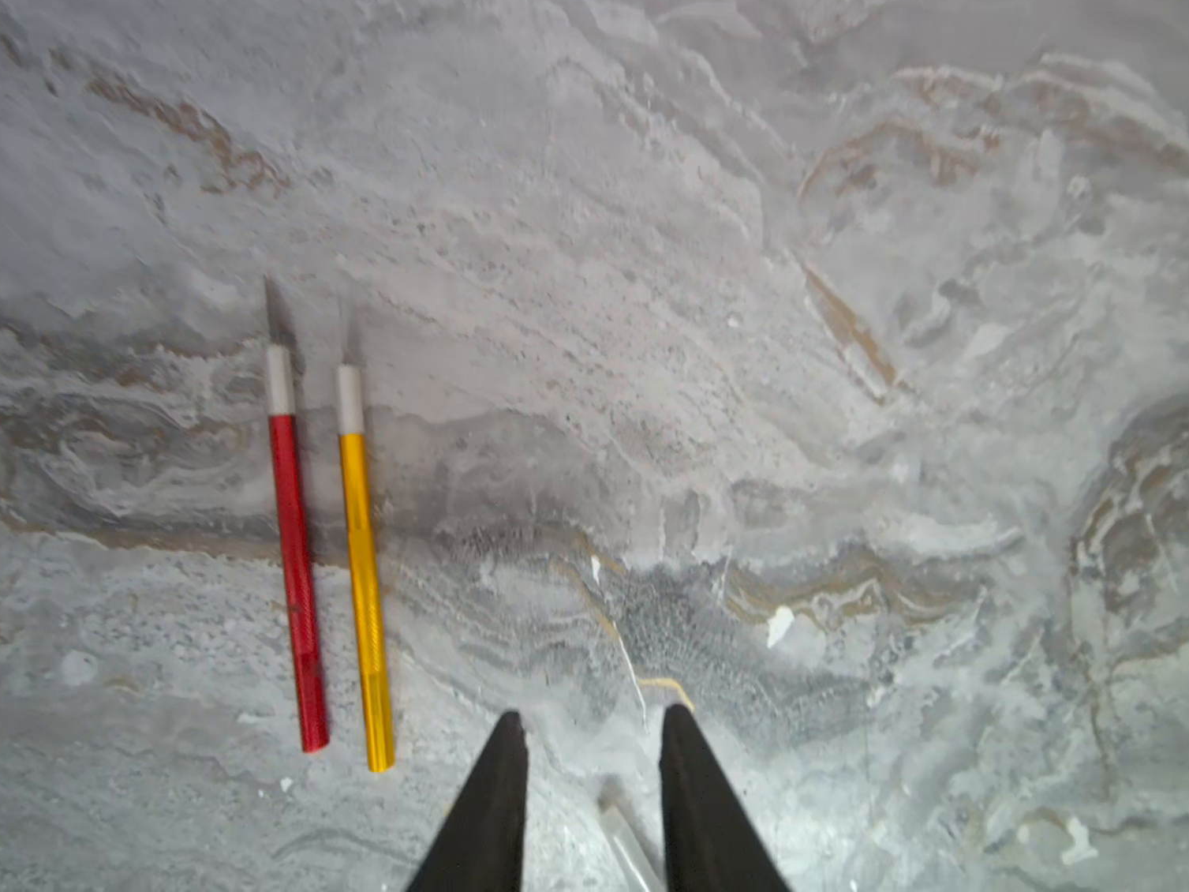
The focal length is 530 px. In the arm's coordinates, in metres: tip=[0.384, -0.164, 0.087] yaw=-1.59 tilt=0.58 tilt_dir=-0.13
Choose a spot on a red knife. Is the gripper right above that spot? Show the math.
Red knife: pixel (297, 577)
Going straight down, the gripper lands at: (578, 626)
Error right in the image: about -0.083 m
Error up in the image: about 0.016 m
Image right, in the arm's axes = (cos(yaw), sin(yaw)) = (cos(-1.59), sin(-1.59)) = (-0.019, -1.000)
Image up, in the arm's axes = (-sin(yaw), cos(yaw)) = (1.000, -0.019)
Move = error right * image right + error up * image up = -0.083 * (-0.019, -1.000) + 0.016 * (1.000, -0.019) = (0.018, 0.083) m
Target = tip + move = (0.384, -0.164) + (0.018, 0.083) = (0.402, -0.081) m
Distance to move = sqrt(0.018^2 + 0.083^2) = 0.085 m
Lined up (within 0.02 m)? 0.085 >= 0.02, so no
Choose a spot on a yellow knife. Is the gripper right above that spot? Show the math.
Yellow knife: pixel (365, 601)
Going straight down, the gripper lands at: (578, 626)
Error right in the image: about -0.064 m
Error up in the image: about 0.010 m
Image right, in the arm's axes = (cos(yaw), sin(yaw)) = (cos(-1.59), sin(-1.59)) = (-0.019, -1.000)
Image up, in the arm's axes = (-sin(yaw), cos(yaw)) = (1.000, -0.019)
Move = error right * image right + error up * image up = -0.064 * (-0.019, -1.000) + 0.010 * (1.000, -0.019) = (0.011, 0.064) m
Target = tip + move = (0.384, -0.164) + (0.011, 0.064) = (0.395, -0.100) m
Distance to move = sqrt(0.011^2 + 0.064^2) = 0.065 m
Lined up (within 0.02 m)? 0.065 >= 0.02, so no
